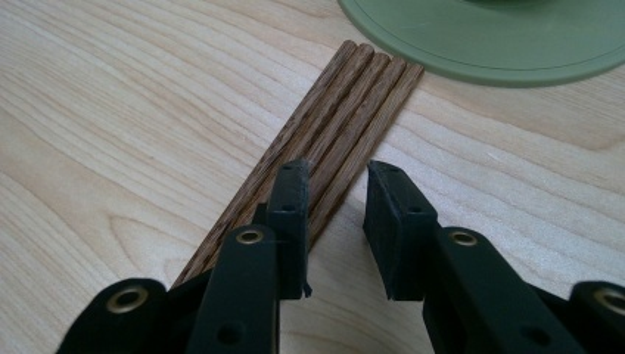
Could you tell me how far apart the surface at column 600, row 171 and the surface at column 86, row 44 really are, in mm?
232 millimetres
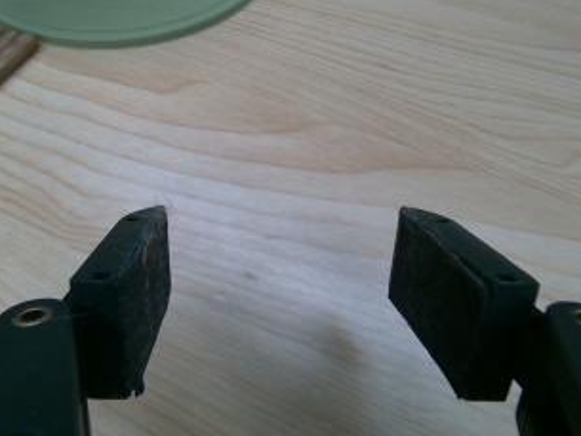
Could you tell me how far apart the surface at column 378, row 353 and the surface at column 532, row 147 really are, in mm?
107 millimetres
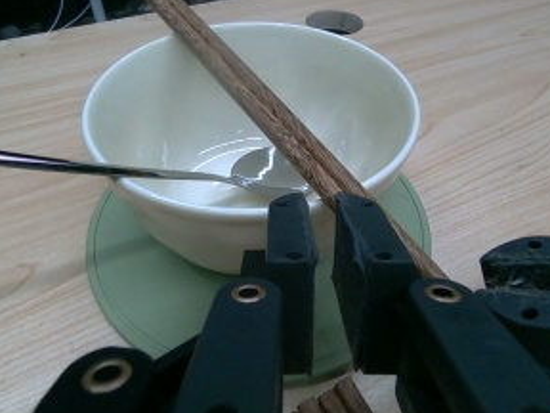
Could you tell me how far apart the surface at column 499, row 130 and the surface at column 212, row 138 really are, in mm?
189 millimetres
